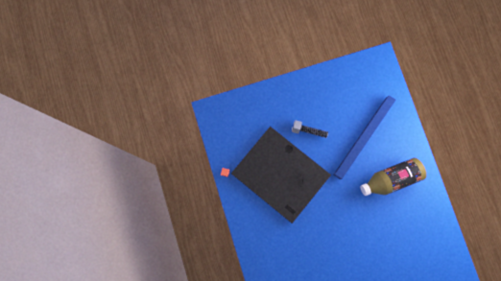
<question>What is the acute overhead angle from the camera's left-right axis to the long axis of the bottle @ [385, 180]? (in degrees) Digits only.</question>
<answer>22</answer>
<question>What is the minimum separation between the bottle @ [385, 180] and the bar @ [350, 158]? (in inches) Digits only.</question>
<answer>2.0</answer>
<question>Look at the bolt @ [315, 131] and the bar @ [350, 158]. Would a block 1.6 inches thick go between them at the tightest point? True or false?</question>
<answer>true</answer>
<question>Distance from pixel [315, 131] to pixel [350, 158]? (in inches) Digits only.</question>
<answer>4.8</answer>
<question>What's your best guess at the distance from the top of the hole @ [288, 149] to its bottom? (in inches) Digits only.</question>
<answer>0.3</answer>
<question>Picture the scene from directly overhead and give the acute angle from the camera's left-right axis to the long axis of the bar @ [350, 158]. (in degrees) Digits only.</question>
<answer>55</answer>
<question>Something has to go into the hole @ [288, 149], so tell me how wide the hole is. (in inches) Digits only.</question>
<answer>0.9</answer>
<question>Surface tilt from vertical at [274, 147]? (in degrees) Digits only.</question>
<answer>90</answer>
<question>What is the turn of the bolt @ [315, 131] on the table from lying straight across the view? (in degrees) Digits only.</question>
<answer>15</answer>
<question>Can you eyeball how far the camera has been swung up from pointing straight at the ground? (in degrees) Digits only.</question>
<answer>11</answer>
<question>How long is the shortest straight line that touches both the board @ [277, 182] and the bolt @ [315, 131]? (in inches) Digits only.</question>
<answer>1.0</answer>
